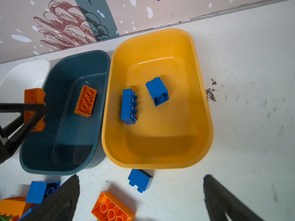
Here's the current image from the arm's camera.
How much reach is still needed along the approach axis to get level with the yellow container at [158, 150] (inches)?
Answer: approx. 4.4 inches
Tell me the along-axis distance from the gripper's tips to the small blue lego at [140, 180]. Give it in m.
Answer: approx. 0.065 metres
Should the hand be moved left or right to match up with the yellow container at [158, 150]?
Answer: right
